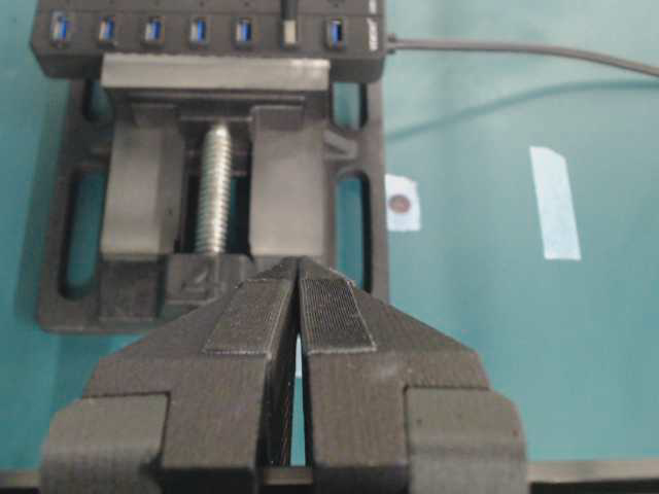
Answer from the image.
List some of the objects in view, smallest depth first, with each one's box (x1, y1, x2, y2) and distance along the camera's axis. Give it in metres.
- black USB hub: [32, 0, 386, 83], 0.287 m
- white tape piece: [385, 175, 421, 233], 0.326 m
- white tape piece: [530, 147, 582, 261], 0.331 m

